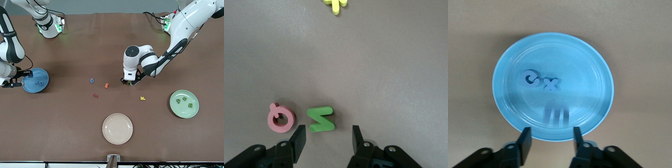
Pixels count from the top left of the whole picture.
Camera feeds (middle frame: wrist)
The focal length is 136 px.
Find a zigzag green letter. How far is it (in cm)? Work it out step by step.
Location: (321, 119)
Endpoints: (319, 107), (322, 131)
Span in the image = sqrt((322 - 319)^2 + (131 - 107)^2) = 24 px
Actual span ≈ 3.1 cm
Distance from the camera = focal length * actual span / span in the image = 136 * 3.1 / 24 = 17.6 cm
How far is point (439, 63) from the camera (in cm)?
17.1
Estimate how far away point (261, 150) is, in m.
0.10
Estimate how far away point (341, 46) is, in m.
0.17
